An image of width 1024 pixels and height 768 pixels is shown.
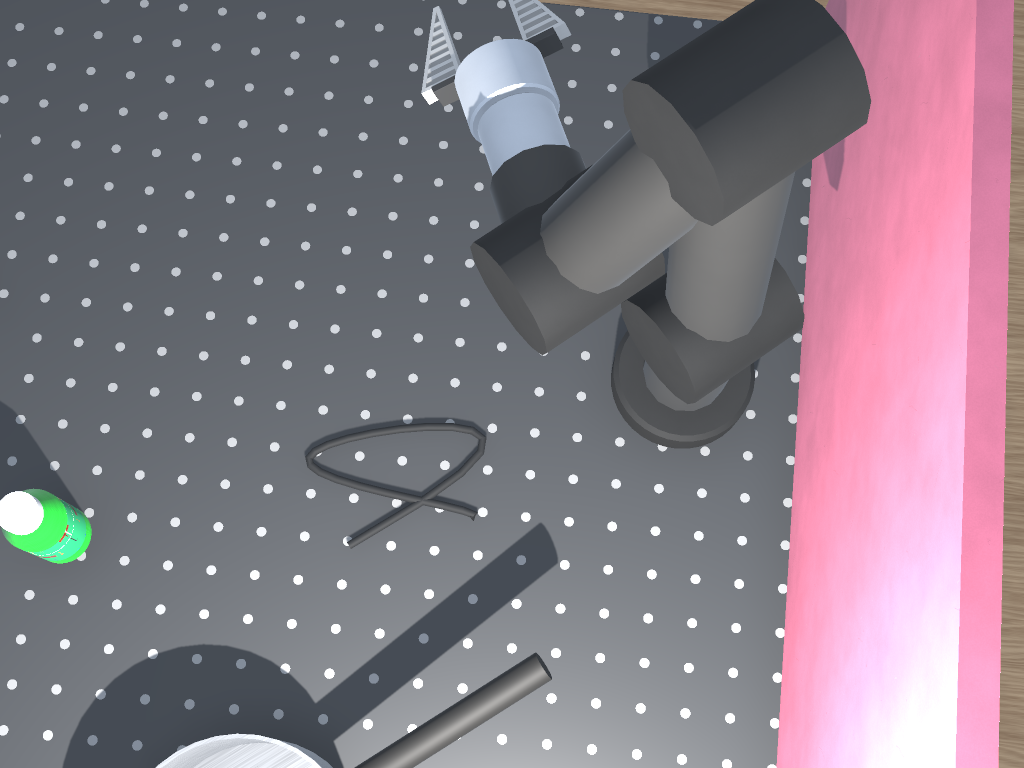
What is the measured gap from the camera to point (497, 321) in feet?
3.838

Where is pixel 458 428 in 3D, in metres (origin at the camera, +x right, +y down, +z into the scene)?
(-0.043, 0.036, 1.140)

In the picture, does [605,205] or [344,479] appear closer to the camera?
[605,205]

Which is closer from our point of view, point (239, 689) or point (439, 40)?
point (439, 40)

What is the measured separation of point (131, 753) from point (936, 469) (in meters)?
0.660

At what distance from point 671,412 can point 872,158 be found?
0.258 metres

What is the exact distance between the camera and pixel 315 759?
1010 mm

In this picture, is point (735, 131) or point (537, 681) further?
point (537, 681)

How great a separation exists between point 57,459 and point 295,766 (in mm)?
312

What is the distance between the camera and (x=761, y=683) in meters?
1.097

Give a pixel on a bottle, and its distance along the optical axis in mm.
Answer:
[44, 525], 1033 mm

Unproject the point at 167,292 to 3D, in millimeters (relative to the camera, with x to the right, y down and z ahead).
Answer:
(-286, -76, 1174)

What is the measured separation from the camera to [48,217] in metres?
1.190

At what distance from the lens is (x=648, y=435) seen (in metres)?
1.128

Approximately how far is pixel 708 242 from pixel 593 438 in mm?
360

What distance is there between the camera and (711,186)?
0.703 metres

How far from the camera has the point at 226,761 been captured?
3.528ft

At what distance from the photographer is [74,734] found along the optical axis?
3.554 ft
